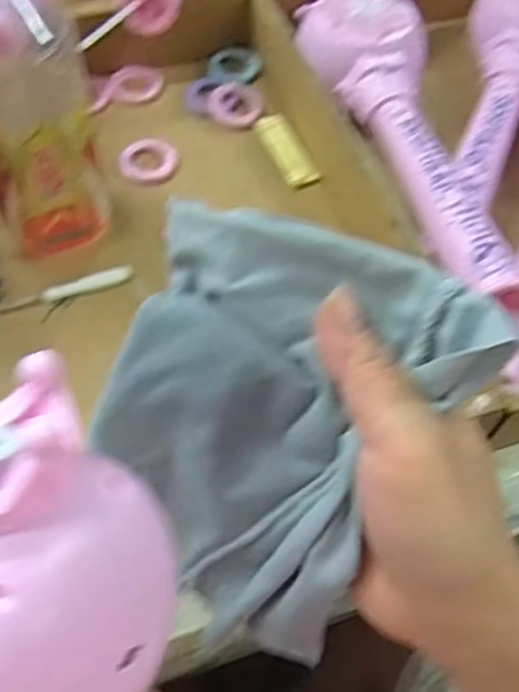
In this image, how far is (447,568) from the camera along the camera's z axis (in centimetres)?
23.5

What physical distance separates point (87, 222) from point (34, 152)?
61mm

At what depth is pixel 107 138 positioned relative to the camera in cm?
53.6

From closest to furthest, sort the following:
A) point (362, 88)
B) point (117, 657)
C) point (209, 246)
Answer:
point (117, 657) → point (209, 246) → point (362, 88)

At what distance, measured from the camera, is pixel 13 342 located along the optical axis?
1.442ft

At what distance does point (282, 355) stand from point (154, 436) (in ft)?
0.20

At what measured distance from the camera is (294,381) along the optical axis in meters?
0.27

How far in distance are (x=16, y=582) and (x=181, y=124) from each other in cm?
42.7

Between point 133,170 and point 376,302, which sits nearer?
point 376,302

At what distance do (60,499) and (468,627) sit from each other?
14.3 cm

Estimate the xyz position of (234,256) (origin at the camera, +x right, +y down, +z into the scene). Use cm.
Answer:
(-0.9, -3.1, 26.7)

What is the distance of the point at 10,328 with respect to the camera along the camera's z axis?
0.45 meters

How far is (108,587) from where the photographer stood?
0.20m

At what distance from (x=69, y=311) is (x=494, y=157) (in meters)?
0.29

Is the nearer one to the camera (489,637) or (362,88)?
(489,637)

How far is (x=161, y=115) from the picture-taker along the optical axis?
55.3cm

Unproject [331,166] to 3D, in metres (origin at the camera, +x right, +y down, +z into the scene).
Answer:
(0.049, -0.121, 0.526)

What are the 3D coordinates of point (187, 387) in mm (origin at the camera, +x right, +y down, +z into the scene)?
(-26, 15, 275)

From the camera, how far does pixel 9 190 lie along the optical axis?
439 millimetres

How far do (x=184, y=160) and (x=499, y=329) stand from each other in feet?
1.15

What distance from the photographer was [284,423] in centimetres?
27.9

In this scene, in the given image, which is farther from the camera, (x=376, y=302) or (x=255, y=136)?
(x=255, y=136)

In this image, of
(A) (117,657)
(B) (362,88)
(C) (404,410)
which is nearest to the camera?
(A) (117,657)
